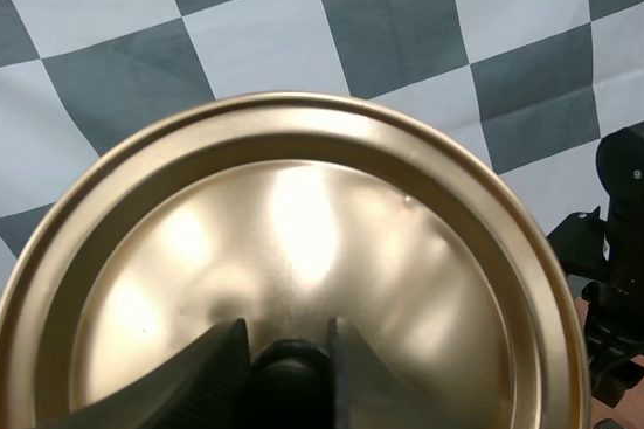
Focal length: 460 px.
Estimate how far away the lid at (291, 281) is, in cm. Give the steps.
Actual size ≈ 16.7 cm
Opposite edges: (22, 253), (574, 311)
Size in pixels = √((574 - 22)² + (311 - 253)²) = 555 px
Distance = focal length · actual size / size in pixels = 460 · 16.7 / 555 = 13.8 cm
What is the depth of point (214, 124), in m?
0.14
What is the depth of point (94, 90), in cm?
51.0
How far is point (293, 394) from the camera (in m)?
0.11
